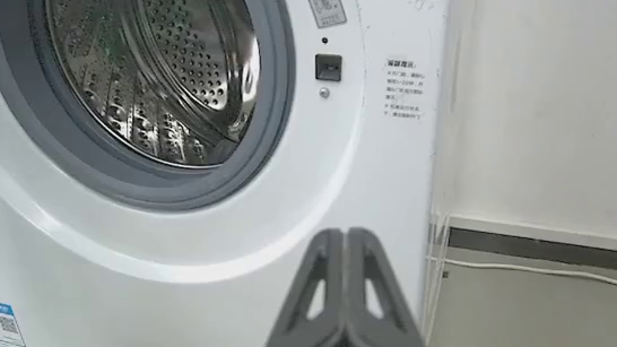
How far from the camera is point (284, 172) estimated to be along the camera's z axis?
534mm

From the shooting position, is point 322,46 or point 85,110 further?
point 85,110

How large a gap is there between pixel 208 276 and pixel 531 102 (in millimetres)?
633

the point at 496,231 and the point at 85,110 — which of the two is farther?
the point at 496,231

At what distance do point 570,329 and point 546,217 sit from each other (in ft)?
0.720

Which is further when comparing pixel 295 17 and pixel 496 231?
pixel 496 231

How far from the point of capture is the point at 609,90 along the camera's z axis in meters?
0.884

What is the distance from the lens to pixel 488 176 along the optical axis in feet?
3.314

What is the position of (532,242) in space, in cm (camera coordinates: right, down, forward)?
(42.5, 12.9, 102.5)

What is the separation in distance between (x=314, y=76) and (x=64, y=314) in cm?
46.2

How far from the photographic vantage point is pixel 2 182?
0.653 meters

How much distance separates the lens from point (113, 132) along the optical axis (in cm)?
69.4

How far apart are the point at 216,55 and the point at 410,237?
0.541 m

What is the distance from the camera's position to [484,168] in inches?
39.60

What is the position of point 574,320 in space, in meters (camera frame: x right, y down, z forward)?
(0.442, 0.242, 0.884)

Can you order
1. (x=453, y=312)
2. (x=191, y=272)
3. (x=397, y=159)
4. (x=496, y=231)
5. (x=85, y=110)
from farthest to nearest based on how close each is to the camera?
(x=496, y=231) → (x=453, y=312) → (x=85, y=110) → (x=191, y=272) → (x=397, y=159)

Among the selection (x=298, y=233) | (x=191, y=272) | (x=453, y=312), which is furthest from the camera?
(x=453, y=312)

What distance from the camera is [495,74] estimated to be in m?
0.935

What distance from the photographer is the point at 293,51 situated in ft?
1.604

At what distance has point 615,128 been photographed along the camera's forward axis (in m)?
0.903

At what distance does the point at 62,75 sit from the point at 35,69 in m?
0.035

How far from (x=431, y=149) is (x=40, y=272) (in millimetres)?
506

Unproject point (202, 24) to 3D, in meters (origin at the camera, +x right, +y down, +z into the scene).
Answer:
(-0.163, -0.233, 0.895)
